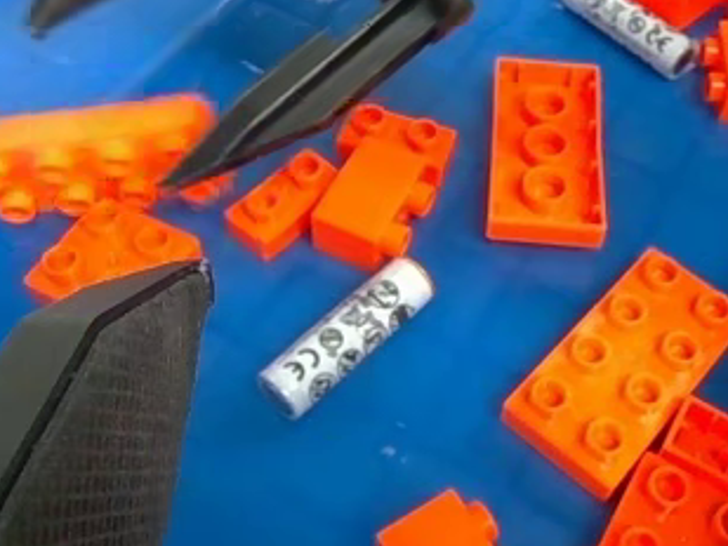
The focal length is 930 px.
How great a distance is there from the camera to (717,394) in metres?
0.21

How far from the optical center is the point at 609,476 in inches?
7.51

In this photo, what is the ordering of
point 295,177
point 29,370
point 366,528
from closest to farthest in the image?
point 29,370 < point 366,528 < point 295,177

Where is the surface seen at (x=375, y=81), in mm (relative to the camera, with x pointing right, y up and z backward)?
(3, 45, -216)

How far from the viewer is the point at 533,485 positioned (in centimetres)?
20.0

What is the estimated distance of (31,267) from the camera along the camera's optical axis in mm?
232

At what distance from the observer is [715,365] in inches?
8.40

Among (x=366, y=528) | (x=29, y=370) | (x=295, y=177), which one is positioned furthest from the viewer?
(x=295, y=177)

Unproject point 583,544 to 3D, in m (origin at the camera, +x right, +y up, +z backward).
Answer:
(0.046, -0.056, -0.191)

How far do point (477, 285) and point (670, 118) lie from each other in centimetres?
8.3

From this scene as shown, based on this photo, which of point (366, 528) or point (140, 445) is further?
point (366, 528)

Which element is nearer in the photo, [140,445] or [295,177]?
[140,445]

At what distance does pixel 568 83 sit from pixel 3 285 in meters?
0.16

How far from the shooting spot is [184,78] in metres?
0.27

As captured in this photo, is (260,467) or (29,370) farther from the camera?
(260,467)

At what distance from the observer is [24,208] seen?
9.28 inches

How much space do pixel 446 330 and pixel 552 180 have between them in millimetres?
49

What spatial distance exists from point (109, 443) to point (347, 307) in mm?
142

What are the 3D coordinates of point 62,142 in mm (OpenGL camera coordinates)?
(-71, 31, -224)

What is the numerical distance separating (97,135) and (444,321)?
0.309ft

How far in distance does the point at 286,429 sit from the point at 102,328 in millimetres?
134

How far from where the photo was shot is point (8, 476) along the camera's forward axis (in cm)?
6.5

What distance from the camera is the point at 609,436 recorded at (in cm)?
19.6
